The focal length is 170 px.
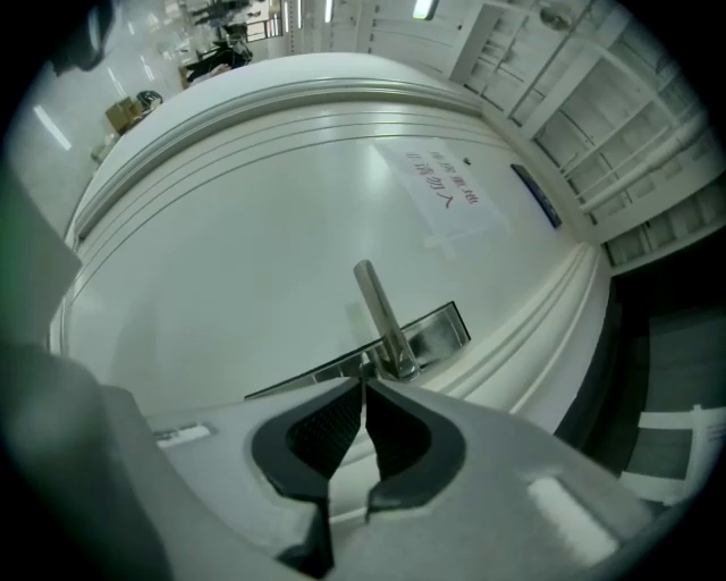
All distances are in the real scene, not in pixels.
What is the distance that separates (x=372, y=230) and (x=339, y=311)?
13.6 centimetres

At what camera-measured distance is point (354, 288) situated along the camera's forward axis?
234mm

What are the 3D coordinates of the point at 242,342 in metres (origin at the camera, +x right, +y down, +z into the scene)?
(-0.160, 0.072, 0.191)

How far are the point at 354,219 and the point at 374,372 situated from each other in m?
0.228

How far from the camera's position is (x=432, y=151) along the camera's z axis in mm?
365

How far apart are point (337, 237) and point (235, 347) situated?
212mm

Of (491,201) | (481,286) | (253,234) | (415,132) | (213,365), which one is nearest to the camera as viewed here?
(213,365)

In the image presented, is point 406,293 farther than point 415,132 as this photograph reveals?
No

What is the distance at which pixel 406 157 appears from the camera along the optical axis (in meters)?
0.337

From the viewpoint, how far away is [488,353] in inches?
8.26

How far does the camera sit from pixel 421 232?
10.90 inches

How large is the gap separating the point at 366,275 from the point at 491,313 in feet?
0.774

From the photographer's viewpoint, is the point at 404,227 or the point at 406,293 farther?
the point at 404,227

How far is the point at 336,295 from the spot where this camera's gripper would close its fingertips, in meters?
0.131

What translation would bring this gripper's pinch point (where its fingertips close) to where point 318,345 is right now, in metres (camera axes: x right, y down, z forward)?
(-0.051, 0.020, 0.099)

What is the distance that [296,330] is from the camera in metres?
0.207

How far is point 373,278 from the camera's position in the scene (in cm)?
17.8

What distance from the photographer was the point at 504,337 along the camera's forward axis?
22.2cm

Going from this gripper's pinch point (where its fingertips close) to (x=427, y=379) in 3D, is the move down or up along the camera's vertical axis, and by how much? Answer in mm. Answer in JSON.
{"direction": "down", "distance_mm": 69}

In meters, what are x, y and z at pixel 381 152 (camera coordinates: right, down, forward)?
(0.040, -0.308, 0.330)

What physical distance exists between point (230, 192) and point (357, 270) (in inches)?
12.00

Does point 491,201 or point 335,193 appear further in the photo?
point 491,201

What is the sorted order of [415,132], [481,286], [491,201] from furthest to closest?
1. [415,132]
2. [491,201]
3. [481,286]

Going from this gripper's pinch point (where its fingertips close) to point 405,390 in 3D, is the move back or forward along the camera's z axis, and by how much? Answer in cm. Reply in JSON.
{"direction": "back", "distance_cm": 2.7}

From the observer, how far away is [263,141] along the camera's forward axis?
0.997 ft

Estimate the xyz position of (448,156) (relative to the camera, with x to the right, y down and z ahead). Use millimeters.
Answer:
(230, -359, 371)

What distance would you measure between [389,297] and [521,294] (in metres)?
0.286
